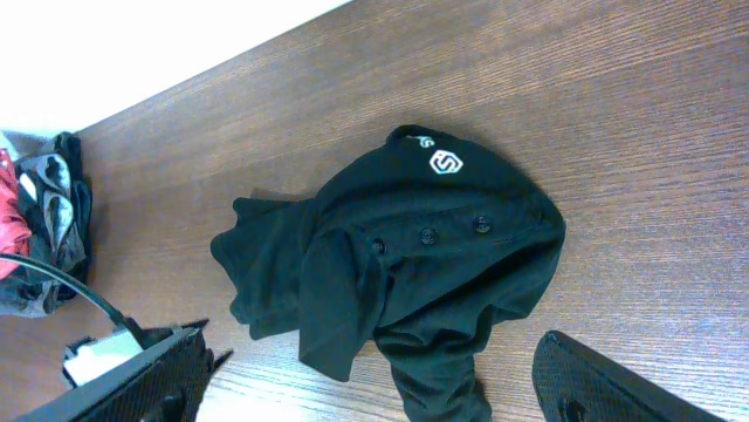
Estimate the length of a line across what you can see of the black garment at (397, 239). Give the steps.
True span ≈ 24.2 cm
Edges: (327, 376), (450, 136)
Span in pixels = √((450 − 327)² + (376 − 136)²) = 270 px
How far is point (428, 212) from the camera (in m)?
0.292
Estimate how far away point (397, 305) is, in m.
0.304
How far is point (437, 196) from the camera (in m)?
0.287
